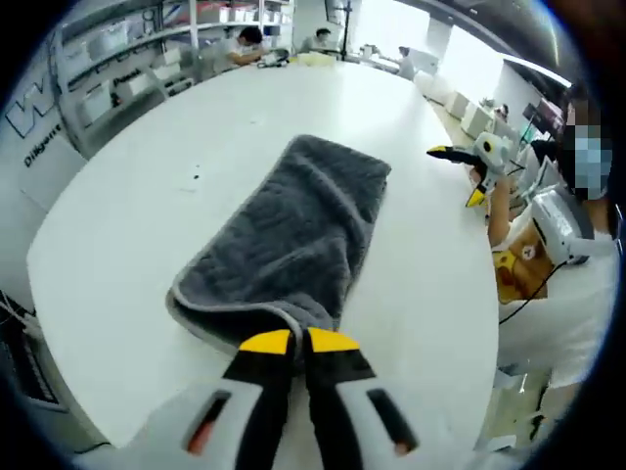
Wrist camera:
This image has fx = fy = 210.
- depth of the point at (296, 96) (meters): 0.60
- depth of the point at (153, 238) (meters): 0.25
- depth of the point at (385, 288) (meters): 0.24
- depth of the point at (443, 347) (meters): 0.20
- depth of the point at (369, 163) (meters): 0.31
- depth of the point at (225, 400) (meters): 0.05
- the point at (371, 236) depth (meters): 0.26
